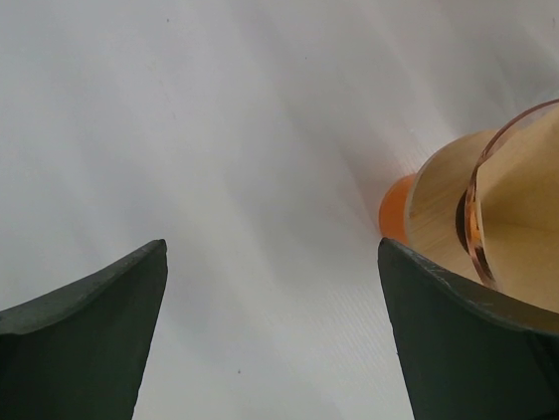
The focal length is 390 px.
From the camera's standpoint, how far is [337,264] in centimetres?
38.5

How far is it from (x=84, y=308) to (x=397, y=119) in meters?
0.364

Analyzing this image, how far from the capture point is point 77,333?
0.083 metres

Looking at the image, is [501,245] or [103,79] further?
[103,79]

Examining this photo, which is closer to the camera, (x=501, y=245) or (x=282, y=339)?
(x=501, y=245)

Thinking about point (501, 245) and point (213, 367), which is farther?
point (213, 367)

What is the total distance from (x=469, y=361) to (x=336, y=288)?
0.307 m

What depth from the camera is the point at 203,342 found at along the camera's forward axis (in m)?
0.382

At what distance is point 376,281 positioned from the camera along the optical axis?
1.260 feet

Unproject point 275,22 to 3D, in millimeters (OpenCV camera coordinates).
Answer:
(-5, -194, 397)

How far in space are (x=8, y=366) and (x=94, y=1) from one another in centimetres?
44.4

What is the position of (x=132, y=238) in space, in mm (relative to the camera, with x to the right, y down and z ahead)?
(-147, 28, 387)

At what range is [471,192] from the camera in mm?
176

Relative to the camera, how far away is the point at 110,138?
0.392 metres

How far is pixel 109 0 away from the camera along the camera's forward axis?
0.400 meters

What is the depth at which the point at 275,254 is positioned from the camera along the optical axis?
38.6 cm

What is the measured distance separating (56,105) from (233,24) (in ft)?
0.660

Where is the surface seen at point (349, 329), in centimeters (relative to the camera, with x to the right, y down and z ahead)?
(6.8, 11.7, 38.2)

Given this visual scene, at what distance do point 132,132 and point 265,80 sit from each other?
0.145m

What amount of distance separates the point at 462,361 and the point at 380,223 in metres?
0.305

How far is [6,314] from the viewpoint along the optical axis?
0.268 feet
